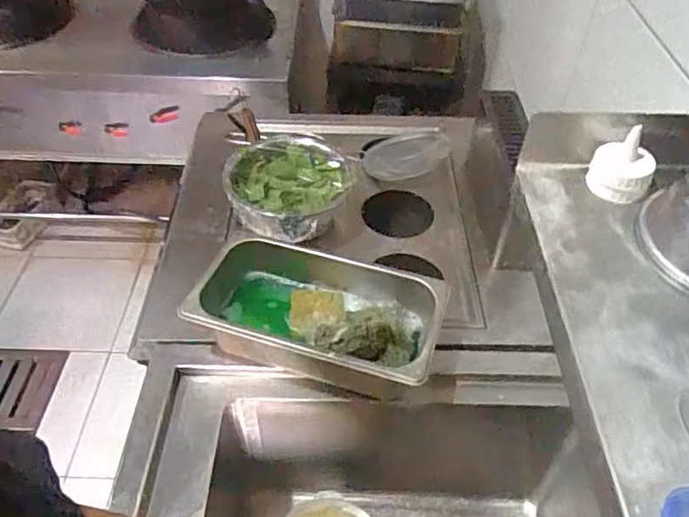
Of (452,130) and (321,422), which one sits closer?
(321,422)

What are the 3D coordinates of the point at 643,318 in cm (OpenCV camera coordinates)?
(18.8, 3.8, 36.7)

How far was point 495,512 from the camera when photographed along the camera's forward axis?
3.192 ft

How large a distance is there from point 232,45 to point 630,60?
3.661 ft

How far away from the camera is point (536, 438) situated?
32.90 inches

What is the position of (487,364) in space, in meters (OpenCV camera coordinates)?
(0.200, 0.148, 0.821)

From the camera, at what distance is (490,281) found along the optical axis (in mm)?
934

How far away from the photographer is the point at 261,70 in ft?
4.829

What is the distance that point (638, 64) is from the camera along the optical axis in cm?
165.1

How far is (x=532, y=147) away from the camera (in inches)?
18.12

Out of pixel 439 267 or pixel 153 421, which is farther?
pixel 439 267

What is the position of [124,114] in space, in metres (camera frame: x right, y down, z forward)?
(-0.554, -0.361, 1.489)

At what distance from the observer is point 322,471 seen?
0.948 metres

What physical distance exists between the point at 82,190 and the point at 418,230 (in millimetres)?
1230

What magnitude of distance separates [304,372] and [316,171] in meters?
0.346

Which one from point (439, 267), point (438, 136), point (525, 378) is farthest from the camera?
point (438, 136)

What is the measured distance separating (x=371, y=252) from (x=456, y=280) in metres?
0.149

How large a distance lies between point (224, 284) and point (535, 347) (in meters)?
0.452

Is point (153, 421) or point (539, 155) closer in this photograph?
point (539, 155)

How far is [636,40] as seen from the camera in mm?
1600

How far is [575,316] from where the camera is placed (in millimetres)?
366

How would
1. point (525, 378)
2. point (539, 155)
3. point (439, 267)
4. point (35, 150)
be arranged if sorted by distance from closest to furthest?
point (539, 155), point (525, 378), point (439, 267), point (35, 150)

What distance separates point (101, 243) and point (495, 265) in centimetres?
141.3
